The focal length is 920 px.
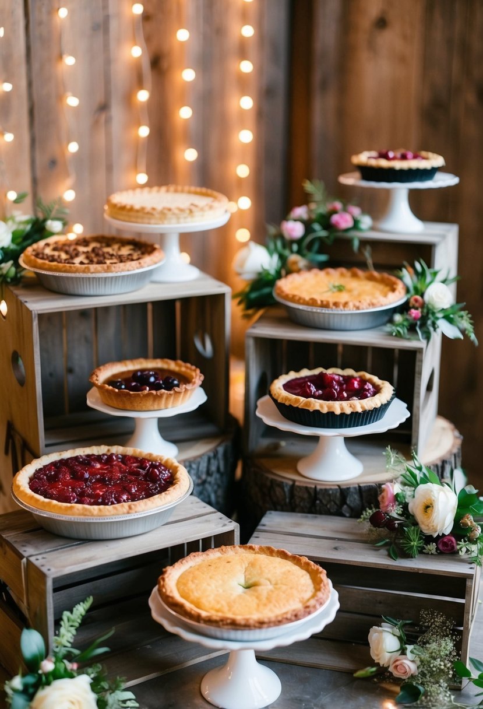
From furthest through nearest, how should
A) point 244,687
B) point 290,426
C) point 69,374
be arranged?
point 69,374, point 290,426, point 244,687

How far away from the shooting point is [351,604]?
2314mm

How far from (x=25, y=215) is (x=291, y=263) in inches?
33.1

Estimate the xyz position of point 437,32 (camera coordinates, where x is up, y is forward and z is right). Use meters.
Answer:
(1.16, 3.31, 0.70)

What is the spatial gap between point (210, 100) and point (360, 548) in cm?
187

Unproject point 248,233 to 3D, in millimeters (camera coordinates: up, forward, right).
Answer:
(488, 3721, 28)

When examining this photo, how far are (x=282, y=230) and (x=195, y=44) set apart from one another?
83cm

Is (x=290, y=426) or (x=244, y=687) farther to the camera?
(x=290, y=426)

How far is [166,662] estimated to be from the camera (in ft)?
7.14

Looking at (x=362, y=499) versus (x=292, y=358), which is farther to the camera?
(x=292, y=358)

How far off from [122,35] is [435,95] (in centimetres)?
116

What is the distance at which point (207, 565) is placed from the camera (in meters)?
2.05

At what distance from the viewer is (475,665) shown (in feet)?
6.90

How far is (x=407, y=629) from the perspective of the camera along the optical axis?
2258 mm

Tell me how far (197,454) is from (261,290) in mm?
563

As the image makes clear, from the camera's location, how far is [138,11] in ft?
9.99

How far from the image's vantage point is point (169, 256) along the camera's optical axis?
2.74m

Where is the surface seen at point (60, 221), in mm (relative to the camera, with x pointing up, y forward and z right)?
(396, 2752, -541)

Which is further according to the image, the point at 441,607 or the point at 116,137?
the point at 116,137

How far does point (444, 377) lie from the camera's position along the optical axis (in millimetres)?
3631

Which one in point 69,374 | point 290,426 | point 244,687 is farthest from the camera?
point 69,374

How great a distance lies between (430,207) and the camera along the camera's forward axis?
138 inches

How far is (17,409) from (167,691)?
37.4 inches
